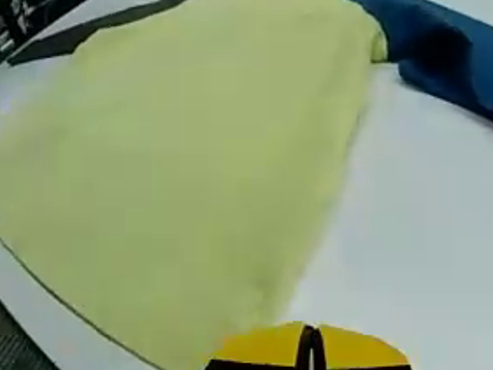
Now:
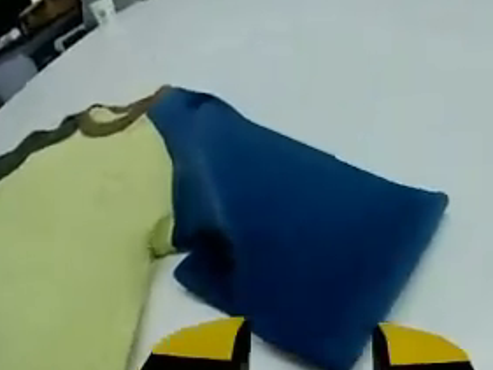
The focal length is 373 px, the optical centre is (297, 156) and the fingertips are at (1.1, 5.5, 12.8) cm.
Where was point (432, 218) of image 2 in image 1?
out of view
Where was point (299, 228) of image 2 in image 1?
[490, 59]
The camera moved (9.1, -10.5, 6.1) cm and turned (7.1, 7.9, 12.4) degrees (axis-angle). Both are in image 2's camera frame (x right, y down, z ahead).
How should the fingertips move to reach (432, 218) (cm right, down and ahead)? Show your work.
Match in image 1: out of view, so can't triangulate
Estimated depth ≈ 18.7 cm
Right of the camera ≈ 7.2 cm
Down from the camera ≈ 3.3 cm
Offset = (right, down, depth) − fingertips = (7.2, 3.3, 18.7) − (1.1, 5.5, 12.8) = (6.1, -2.2, 5.9) cm
Would closing now pinch that exact spot? no
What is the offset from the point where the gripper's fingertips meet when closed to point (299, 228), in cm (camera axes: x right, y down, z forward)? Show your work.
Match in image 1: (490, 59)
Lens distortion: too large to triangulate
Estimated depth ≈ 20.5 cm
Right of the camera = (x − centre x) × depth ÷ focal length = (299 − 297) × 20.5 ÷ 373 = 0.1 cm
Down from the camera = (y − centre y) × depth ÷ focal length = (228 − 156) × 20.5 ÷ 373 = 4.0 cm
Offset = (right, down, depth) − fingertips = (0.1, 4.0, 20.5) − (1.1, 5.5, 12.8) = (-1.0, -1.5, 7.7) cm
Would closing now pinch that exact spot? no
